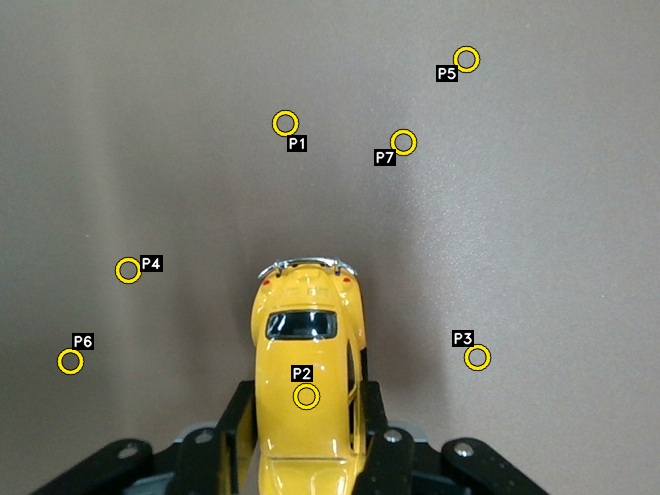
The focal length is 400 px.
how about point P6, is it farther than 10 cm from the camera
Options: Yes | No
Yes
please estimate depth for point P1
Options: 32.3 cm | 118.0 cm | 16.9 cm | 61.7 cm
16.9 cm
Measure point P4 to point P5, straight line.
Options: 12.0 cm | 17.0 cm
17.0 cm
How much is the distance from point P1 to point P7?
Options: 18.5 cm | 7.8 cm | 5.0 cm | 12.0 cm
5.0 cm
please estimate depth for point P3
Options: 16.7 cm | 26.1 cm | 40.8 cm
16.7 cm
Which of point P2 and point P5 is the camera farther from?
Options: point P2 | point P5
point P5
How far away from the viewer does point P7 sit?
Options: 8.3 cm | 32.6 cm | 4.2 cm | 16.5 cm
16.5 cm
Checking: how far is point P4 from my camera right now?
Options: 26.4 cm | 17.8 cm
17.8 cm
